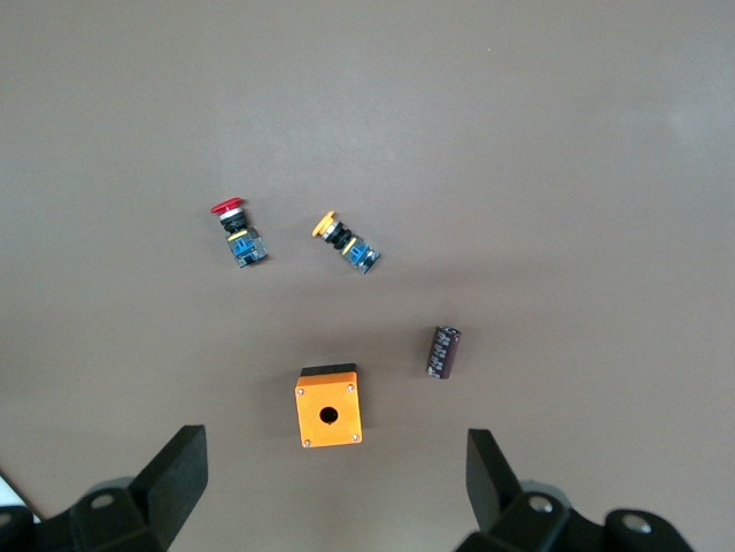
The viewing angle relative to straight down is 9°.
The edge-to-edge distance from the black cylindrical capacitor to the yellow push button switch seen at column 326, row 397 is 9.0 cm.
